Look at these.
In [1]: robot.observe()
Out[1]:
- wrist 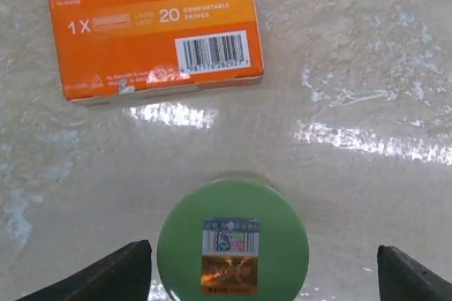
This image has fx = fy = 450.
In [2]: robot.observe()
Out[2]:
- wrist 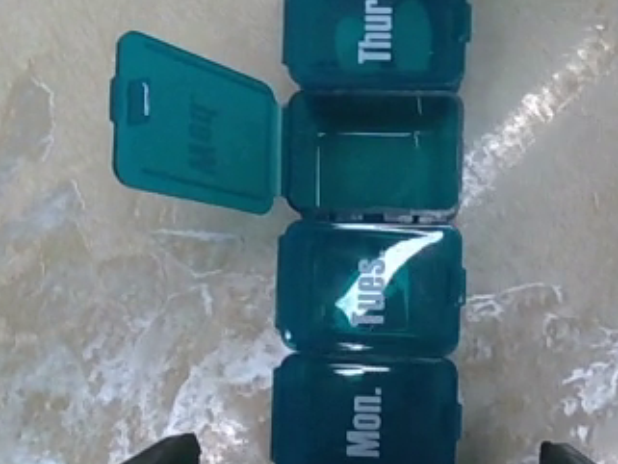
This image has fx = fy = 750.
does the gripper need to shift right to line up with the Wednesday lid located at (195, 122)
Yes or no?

no

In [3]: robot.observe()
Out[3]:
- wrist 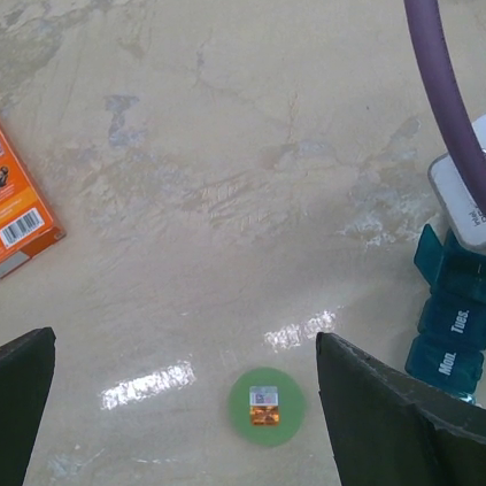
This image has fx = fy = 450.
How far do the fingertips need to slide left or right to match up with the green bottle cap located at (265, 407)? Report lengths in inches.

right by 1.8

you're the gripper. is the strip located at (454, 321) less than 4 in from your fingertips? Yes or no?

no

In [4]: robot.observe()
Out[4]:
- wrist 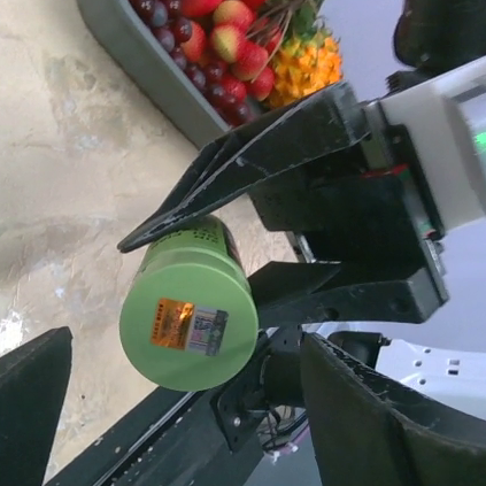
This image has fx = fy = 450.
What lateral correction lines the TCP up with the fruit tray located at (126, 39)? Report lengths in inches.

left by 2.2

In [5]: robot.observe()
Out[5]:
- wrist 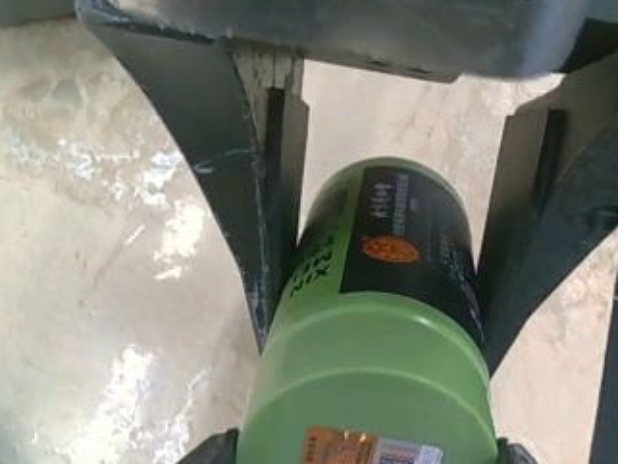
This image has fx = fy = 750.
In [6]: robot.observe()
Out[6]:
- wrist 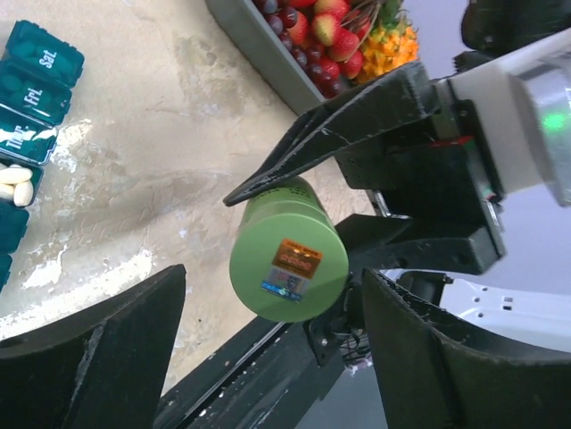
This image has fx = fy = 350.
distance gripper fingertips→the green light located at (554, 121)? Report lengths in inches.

4.3

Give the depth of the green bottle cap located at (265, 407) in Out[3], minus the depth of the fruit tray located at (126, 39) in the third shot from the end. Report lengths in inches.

-2.8

